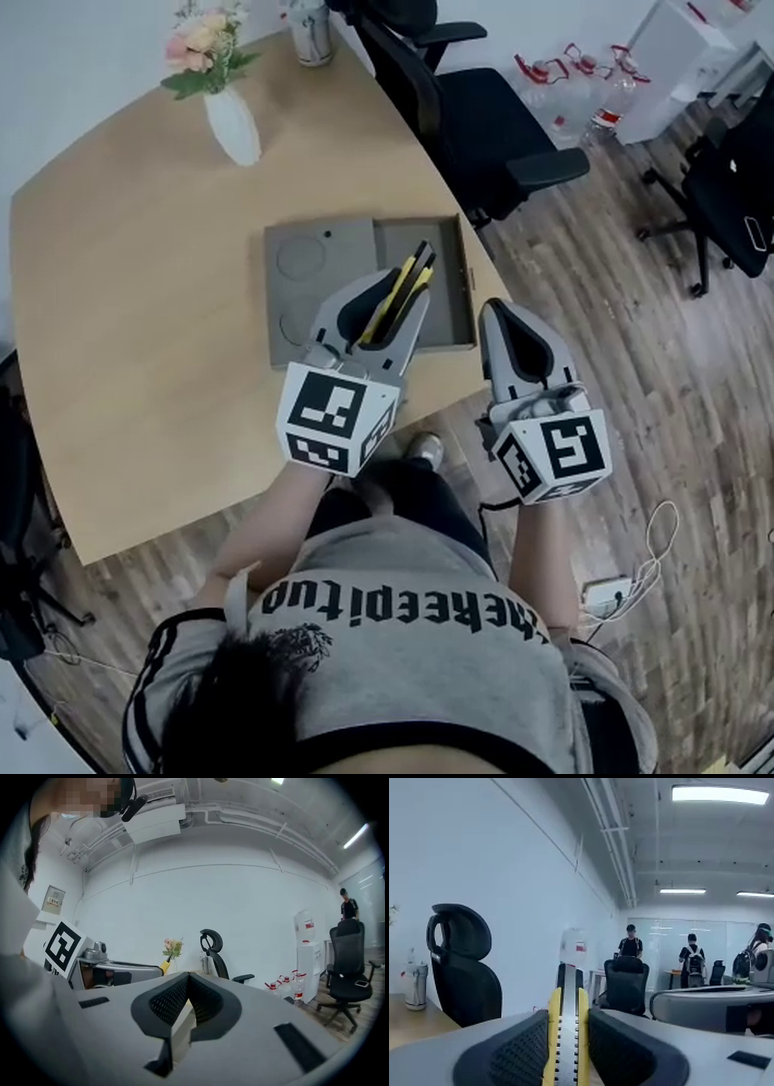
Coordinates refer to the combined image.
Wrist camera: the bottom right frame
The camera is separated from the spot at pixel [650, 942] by 4609 mm.
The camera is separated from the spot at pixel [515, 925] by 1170 mm.
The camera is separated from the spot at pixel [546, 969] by 1589 mm.
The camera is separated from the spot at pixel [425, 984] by 447 mm.
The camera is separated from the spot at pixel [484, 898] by 896 mm.
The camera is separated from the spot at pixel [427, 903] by 580 mm.
